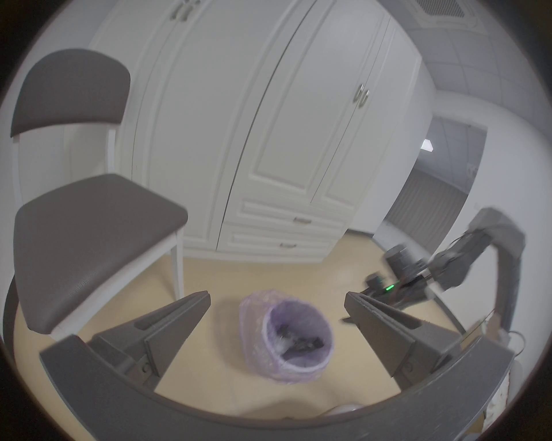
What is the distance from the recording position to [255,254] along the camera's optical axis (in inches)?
33.30

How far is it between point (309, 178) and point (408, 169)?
2.275 meters

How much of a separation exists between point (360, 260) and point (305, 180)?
1251 millimetres

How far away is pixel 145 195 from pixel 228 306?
1.750 ft

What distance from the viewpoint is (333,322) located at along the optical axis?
68.1cm

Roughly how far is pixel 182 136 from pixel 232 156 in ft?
0.626

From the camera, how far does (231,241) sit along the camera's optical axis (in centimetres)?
73.5

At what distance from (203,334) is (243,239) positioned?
18.38 inches

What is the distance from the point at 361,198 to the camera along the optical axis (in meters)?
0.873

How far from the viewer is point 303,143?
57.6 centimetres

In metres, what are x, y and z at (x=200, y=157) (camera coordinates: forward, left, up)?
(0.480, 0.272, 0.231)

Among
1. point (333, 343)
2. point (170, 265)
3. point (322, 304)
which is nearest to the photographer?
point (333, 343)

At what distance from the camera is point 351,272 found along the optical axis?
3.834 ft

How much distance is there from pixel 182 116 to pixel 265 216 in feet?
1.739

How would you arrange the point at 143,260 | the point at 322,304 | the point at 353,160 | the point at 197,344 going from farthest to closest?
the point at 322,304
the point at 353,160
the point at 197,344
the point at 143,260

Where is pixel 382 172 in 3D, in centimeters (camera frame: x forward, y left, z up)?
(158.7, -135.7, 62.5)

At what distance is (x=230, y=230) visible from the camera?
2.280 ft

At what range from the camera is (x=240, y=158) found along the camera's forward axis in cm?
53.3

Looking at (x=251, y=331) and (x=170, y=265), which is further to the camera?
(x=170, y=265)

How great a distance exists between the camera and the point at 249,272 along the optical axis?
804mm

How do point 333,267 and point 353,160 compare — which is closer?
point 353,160

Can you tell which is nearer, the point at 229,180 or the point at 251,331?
the point at 251,331

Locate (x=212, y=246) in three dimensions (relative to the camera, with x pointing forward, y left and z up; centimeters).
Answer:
(71.4, 32.3, -12.8)
